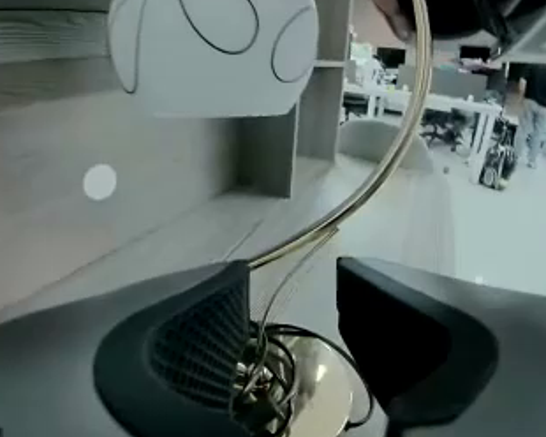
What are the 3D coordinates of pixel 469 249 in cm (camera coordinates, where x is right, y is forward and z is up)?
(122.8, 150.4, -26.5)

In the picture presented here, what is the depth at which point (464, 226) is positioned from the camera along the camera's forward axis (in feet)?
5.563

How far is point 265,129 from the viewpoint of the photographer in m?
0.498

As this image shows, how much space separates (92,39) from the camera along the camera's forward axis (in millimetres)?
241

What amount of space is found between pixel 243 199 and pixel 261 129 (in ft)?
0.476

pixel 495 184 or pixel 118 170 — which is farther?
pixel 495 184

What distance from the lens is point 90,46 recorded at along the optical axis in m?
0.244

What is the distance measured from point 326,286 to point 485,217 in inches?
81.88

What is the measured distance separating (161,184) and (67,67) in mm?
230

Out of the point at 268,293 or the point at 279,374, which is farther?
the point at 268,293

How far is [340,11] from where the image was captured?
506 millimetres

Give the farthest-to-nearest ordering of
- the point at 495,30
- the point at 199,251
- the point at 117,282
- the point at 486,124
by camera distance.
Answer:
the point at 486,124 > the point at 199,251 > the point at 117,282 > the point at 495,30

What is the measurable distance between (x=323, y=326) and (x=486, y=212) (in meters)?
2.227

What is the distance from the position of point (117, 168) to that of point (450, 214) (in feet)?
2.042

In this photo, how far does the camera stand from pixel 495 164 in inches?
80.34

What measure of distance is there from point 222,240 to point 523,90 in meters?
3.484

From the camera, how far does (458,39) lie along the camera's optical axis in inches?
4.36

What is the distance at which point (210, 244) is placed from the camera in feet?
1.383

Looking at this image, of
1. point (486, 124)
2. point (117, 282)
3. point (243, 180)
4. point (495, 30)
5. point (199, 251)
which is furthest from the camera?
point (486, 124)

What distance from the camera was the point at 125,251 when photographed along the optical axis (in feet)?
1.290

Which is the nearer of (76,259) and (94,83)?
(94,83)

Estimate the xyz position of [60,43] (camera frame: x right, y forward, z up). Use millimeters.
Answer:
(-252, 215, 180)

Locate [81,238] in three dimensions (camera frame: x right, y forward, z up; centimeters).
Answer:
(-26.8, 34.7, -4.2)
